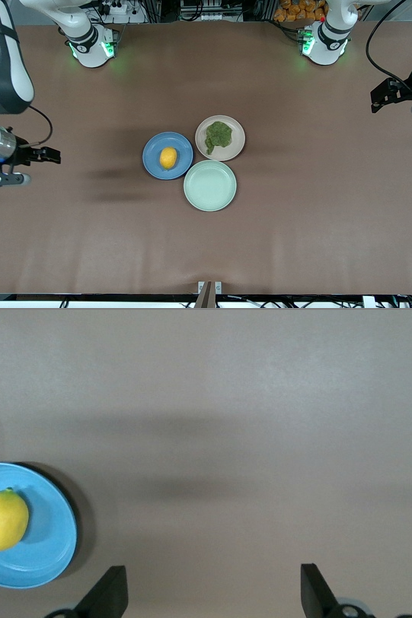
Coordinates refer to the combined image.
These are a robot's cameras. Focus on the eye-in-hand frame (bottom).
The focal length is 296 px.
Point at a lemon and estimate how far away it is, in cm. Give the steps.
Pixel: (6, 519)
Opposite edges: (9, 488), (9, 548)
Span in pixels = 548 - 488 = 60 px
Physical span: about 8.4 cm
Depth = focal length * physical span / span in pixels = 296 * 8.4 / 60 = 41.4 cm
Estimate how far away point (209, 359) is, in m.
0.397
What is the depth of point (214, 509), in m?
0.441
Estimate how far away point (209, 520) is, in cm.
44.5
